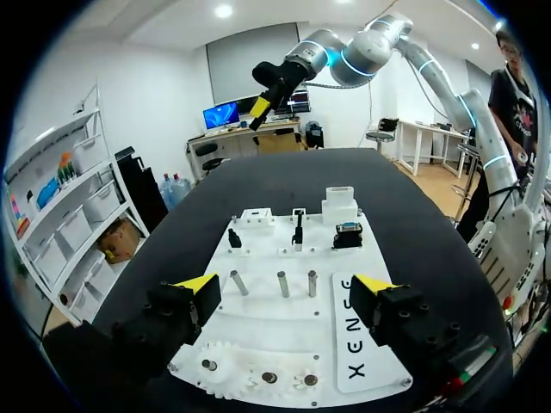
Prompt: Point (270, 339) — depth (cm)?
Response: Approximately 15.0 cm.

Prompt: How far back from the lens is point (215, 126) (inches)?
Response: Roughly 105.1 in from the viewpoint.

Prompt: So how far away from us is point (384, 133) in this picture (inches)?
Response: Maybe 77.7 in.

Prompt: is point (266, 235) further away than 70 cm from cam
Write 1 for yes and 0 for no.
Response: 0

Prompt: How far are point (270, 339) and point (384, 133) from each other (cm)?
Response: About 253.2 cm apart.

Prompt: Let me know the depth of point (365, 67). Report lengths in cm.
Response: About 28.6 cm.

